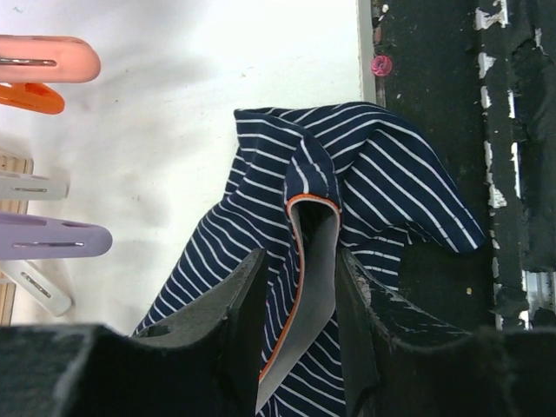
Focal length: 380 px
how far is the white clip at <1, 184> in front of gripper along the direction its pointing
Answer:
3.0 inches in the pointing direction.
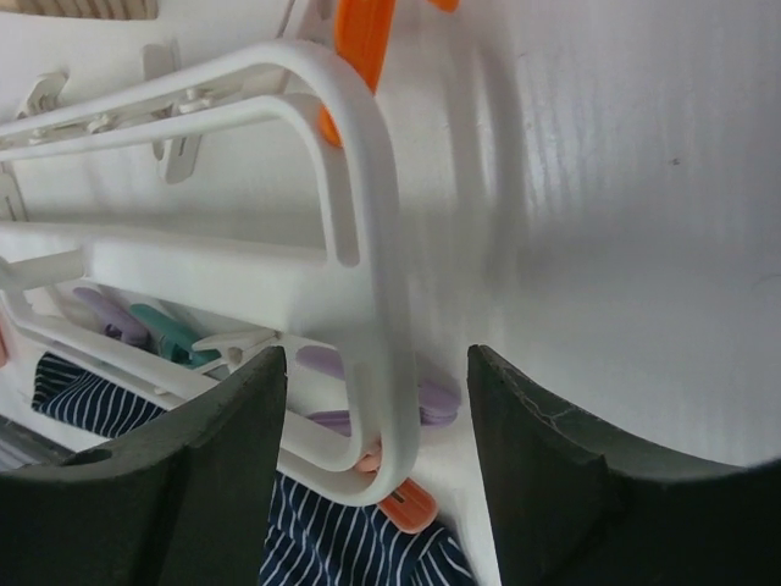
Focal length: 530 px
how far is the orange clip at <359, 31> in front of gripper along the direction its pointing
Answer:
1.9 inches in the pointing direction.
